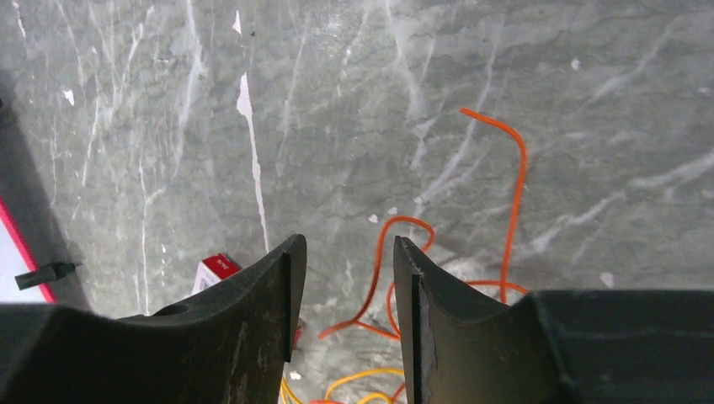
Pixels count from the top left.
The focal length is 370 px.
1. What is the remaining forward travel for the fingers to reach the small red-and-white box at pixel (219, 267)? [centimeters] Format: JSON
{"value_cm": 2.6}
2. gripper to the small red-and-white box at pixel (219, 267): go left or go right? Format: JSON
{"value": "left"}
